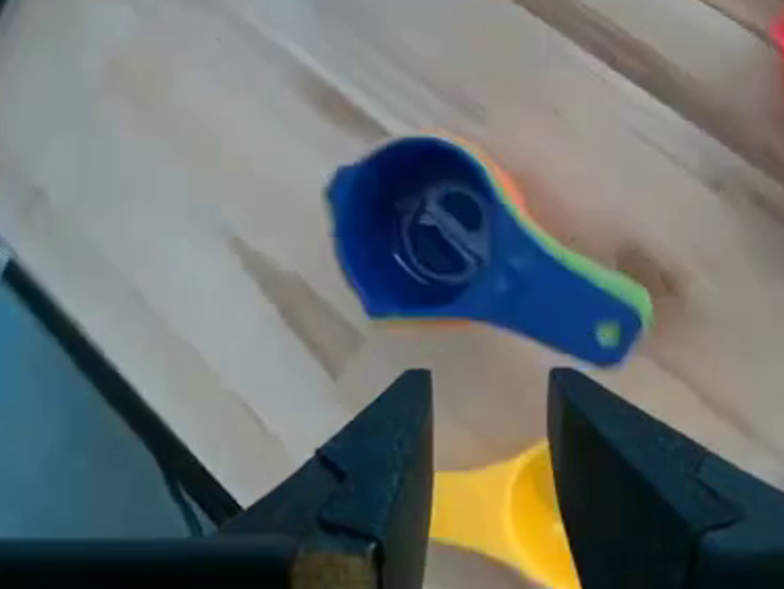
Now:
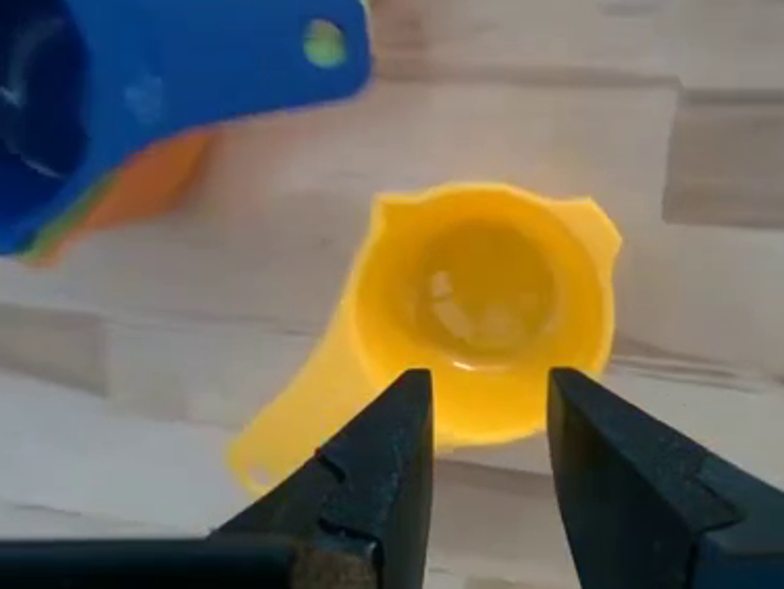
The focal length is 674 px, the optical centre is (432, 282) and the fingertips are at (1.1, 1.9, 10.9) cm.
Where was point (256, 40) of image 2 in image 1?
[575, 310]
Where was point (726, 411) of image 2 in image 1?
out of view
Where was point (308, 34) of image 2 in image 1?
[603, 322]
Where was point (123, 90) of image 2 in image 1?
[497, 282]
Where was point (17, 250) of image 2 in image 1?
[375, 315]
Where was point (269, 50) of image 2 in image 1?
[578, 318]
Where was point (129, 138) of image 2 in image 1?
[481, 308]
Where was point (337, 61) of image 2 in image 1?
[610, 344]
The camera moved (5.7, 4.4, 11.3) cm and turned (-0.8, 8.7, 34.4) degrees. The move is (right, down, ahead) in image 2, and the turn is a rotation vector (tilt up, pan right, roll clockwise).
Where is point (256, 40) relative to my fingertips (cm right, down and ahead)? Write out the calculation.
Match in image 1: (575, 310)
Lens distortion: small
Corrected for the turn = (575, 310) rotated by (0.8, -8.7, -34.4) degrees = (465, 246)
Parallax in x = 465 - 256 = 209 px
Pixels from centre = 465 - 432 = 33 px
Depth = (focal length × move right - pixels from centre × move ahead) / parallax = (674 × 5.7 - 33 × 11.3) / 209 = (3841.8 - 372.9) / 209 = 3468.9 / 209 = 16.6 cm
Right of the camera = (x - centre x) × depth / focal length = (256 - 432) × 16.6 / 674 = -4.3 cm
Down from the camera = (y - centre y) × depth / focal length = (40 - 282) × 16.6 / 674 = -6.0 cm
From the fingertips = (right, down, depth) - fingertips = (-4.3, -6.0, 16.6) - (1.1, 1.9, 10.9) = (-5.4, -7.9, 5.7) cm
Would closing now pinch that exact spot? no
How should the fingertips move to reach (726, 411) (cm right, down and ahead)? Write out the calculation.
Match in image 1: out of view, so can't triangulate
Estimated depth ≈ 21.6 cm
Right of the camera = (x - centre x) × depth / focal length = (726 - 432) × 21.6 / 674 = 9.4 cm
Down from the camera = (y - centre y) × depth / focal length = (411 - 282) × 21.6 / 674 = 4.1 cm
From the fingertips = (right, down, depth) - fingertips = (9.4, 4.1, 21.6) - (1.1, 1.9, 10.9) = (8.3, 2.2, 10.7) cm
Would closing now pinch that exact spot? no
